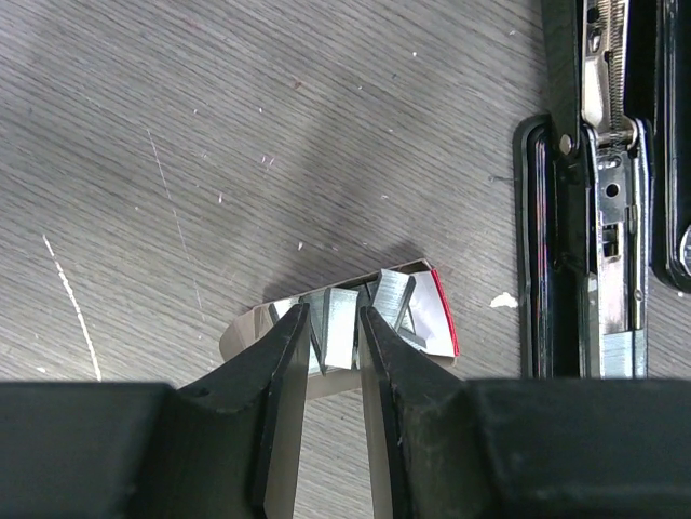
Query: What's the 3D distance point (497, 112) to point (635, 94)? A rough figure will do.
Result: about 4 centimetres
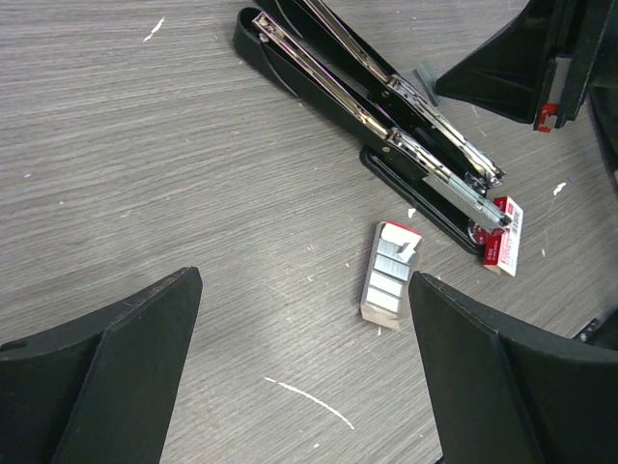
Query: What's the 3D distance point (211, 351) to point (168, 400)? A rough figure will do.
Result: about 12 centimetres
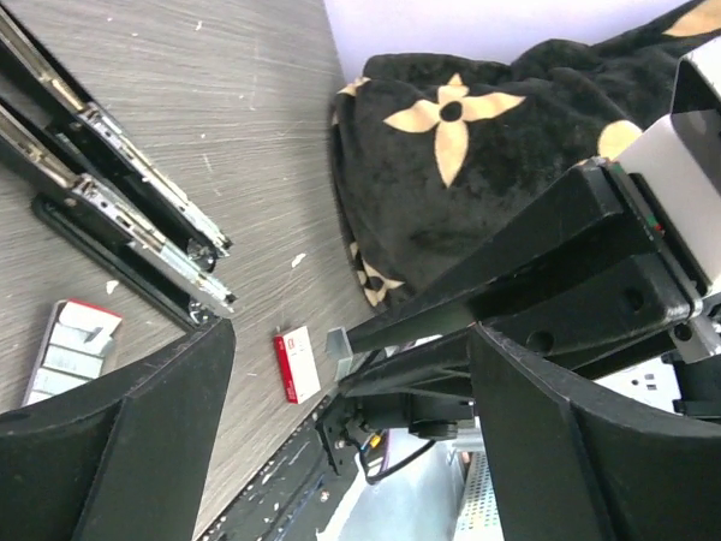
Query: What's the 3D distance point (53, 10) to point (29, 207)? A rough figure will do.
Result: about 14 centimetres
